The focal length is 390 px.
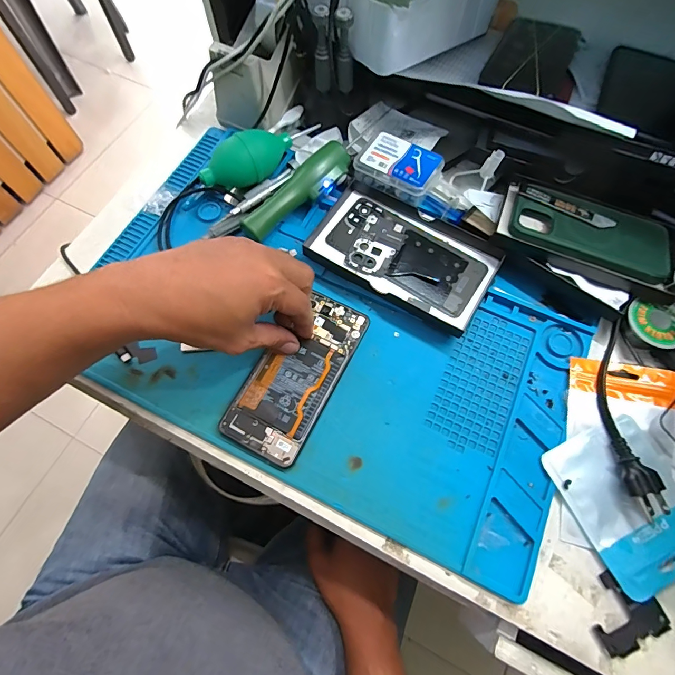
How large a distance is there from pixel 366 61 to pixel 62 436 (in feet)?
3.795

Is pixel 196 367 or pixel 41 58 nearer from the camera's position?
pixel 196 367

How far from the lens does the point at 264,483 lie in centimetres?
32.9

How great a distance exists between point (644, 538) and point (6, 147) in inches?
69.00

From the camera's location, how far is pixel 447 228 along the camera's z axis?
40.8 cm

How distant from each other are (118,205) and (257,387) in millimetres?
269

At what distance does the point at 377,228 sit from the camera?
0.404 metres

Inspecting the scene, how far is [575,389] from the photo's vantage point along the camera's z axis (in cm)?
35.4

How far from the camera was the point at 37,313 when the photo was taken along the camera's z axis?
0.818 feet

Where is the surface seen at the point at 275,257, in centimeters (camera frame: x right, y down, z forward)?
(-4.7, -6.0, 29.3)

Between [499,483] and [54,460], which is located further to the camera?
[54,460]

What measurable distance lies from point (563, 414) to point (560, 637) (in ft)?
0.557

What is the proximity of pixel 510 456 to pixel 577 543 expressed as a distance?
3.12 inches

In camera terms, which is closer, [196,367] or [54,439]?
[196,367]

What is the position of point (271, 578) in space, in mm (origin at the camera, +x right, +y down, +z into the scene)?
(-81, 296, 476)

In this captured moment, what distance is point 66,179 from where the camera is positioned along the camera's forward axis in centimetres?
141.8

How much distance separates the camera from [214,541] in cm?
51.1

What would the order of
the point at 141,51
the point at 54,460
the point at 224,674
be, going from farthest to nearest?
the point at 141,51
the point at 54,460
the point at 224,674

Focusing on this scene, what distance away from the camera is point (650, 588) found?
0.294 metres

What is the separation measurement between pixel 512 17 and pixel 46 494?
1.390 m

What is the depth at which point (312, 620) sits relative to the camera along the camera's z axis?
1.420 feet

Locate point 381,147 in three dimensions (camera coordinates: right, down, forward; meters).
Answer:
(0.046, -0.202, 0.410)

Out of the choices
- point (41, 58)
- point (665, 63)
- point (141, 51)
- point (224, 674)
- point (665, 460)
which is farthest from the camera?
point (141, 51)
